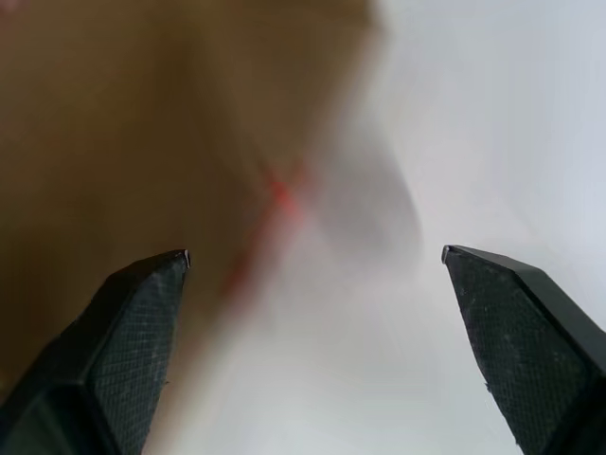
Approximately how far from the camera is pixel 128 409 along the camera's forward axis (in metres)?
0.065

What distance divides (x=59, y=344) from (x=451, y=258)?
91 mm

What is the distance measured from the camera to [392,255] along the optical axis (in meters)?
0.117

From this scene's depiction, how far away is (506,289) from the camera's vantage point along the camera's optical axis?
0.075 m

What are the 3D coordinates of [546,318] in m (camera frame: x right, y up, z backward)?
(0.044, -0.016, -0.063)

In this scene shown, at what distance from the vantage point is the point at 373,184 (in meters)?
0.117

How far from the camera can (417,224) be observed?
11.9cm

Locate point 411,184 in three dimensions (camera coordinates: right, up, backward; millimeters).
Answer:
(38, 13, -119)

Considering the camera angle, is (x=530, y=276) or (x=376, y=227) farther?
(x=376, y=227)

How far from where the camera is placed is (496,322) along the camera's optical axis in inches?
3.07

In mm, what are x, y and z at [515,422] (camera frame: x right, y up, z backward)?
(44, -39, -72)

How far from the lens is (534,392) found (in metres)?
0.067

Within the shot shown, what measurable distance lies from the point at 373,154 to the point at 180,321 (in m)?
0.074

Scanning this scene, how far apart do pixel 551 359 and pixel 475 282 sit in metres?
0.027

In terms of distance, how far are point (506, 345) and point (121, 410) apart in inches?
2.90

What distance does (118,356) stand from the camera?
0.204 feet

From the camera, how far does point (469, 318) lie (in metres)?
0.091

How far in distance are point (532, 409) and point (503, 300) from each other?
0.067 ft
